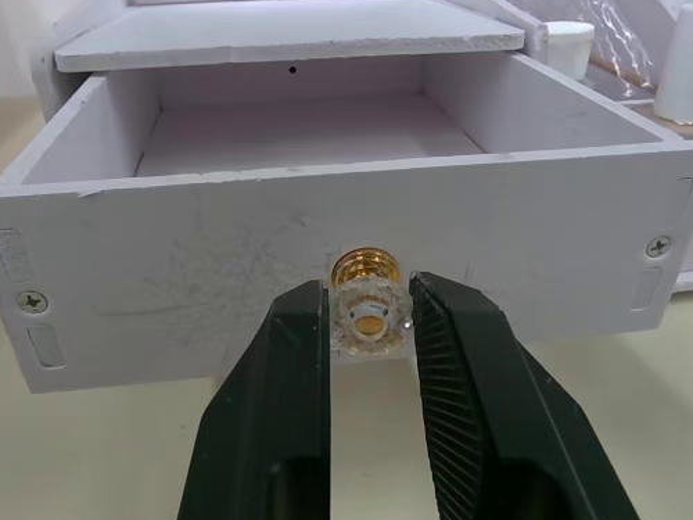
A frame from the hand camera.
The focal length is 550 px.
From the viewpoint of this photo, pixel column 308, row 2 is 25.9 centimetres away.
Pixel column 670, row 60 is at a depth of 22.9 centimetres.
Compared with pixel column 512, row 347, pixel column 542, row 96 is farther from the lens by 8.8 centimetres.
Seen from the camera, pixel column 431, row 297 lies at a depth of 9.0 centimetres.
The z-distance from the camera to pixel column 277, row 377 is 6.7 centimetres.
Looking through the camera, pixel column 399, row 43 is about 17.6 centimetres away.
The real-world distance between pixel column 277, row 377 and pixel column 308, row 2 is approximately 23.8 centimetres.
